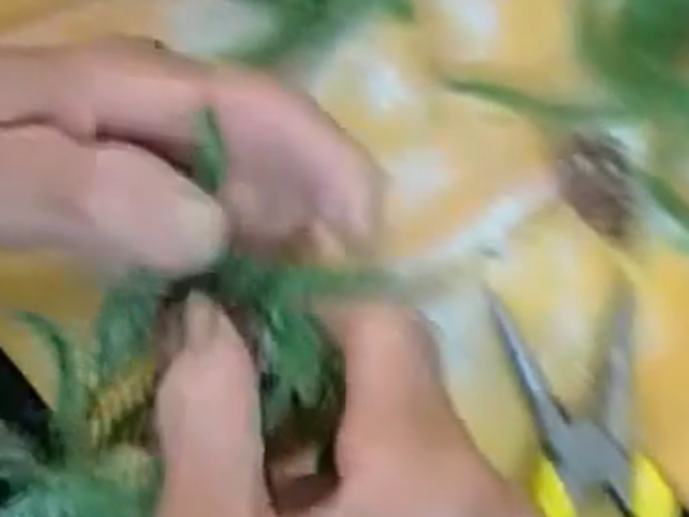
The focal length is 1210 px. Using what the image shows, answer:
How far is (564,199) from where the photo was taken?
1.270 feet

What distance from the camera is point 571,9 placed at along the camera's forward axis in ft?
1.377

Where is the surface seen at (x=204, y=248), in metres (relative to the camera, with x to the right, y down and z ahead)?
(-0.030, -0.002, 0.259)

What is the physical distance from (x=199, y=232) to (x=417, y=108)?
170 mm

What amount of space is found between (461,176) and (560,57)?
5.8 cm

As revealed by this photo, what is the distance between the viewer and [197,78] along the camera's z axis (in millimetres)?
273

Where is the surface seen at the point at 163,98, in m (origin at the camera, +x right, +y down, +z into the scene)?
(-0.041, -0.036, 0.273)

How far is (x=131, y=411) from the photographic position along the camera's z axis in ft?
1.015

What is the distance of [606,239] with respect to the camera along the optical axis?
0.383 meters

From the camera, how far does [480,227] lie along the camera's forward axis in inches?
15.49

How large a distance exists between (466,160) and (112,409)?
0.156 metres

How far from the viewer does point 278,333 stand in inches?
10.44

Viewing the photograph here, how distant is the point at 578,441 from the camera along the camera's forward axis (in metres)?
0.351

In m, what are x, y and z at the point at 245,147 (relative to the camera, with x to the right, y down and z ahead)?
(-0.022, -0.025, 0.273)

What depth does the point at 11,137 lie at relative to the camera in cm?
27.2

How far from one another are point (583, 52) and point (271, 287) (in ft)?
0.636
